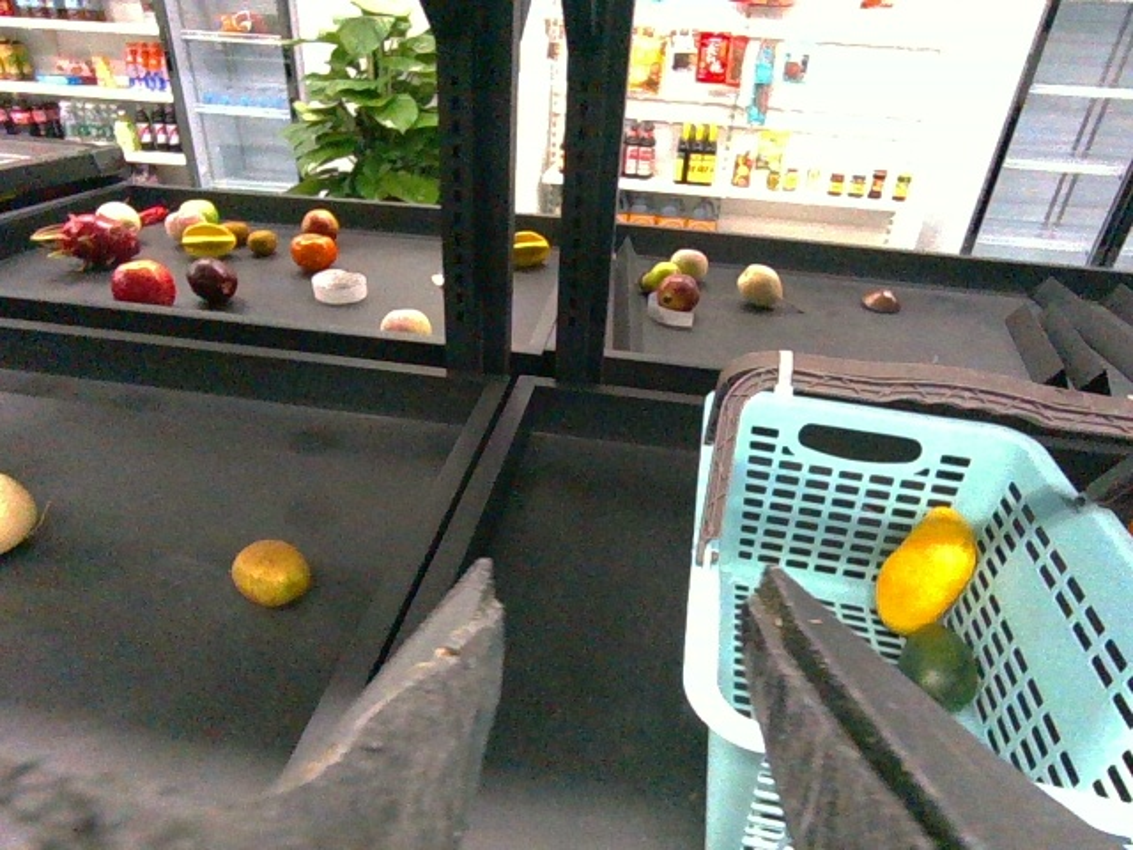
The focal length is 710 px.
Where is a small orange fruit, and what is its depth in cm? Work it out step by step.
Location: (273, 572)
Edges: (245, 547), (297, 599)
Size in pixels = sqrt((297 - 245)^2 + (599 - 547)^2) = 74 px
Actual size: about 7.3 cm
Depth = focal length * actual size / size in pixels = 710 * 7.3 / 74 = 70.0 cm
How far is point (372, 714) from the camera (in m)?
0.072
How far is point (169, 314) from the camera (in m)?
1.086
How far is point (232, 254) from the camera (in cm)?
159.9
